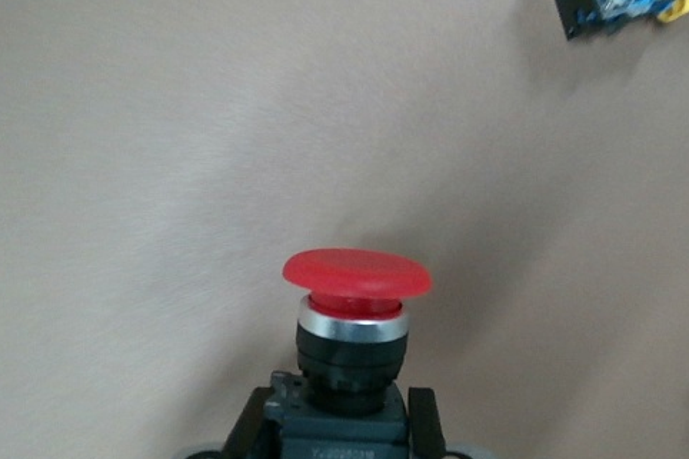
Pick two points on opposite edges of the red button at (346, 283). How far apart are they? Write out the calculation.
Physical span ≈ 3.5 cm
Opposite edges: (293, 283), (430, 283)
Span in pixels = 430 − 293 = 137 px
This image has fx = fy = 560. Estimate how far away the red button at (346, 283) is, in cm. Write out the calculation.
Depth = focal length × physical span / span in pixels = 560 × 3.5 / 137 = 14.3 cm
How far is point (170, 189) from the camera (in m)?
0.196
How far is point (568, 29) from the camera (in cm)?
20.8
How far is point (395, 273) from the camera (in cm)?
13.9
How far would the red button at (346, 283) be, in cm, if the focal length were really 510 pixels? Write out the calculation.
Depth = focal length × physical span / span in pixels = 510 × 3.5 / 137 = 13.0 cm
